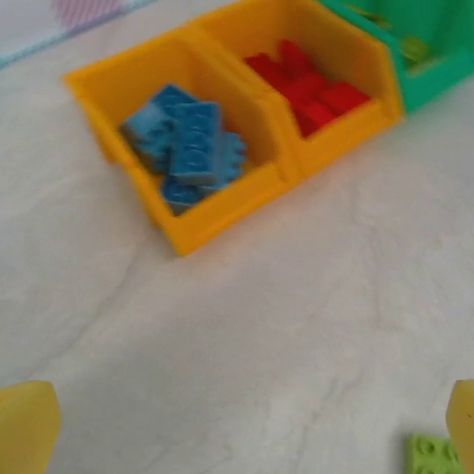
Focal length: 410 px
which way does the blue brick seen at (196, 154) need to move to get to the lime green lego seen at (435, 472)? left or right? Answer in JSON. -> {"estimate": "right"}
To land on the lime green lego seen at (435, 472), should the blue brick seen at (196, 154) move up or down on screen? Answer in JSON. -> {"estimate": "down"}
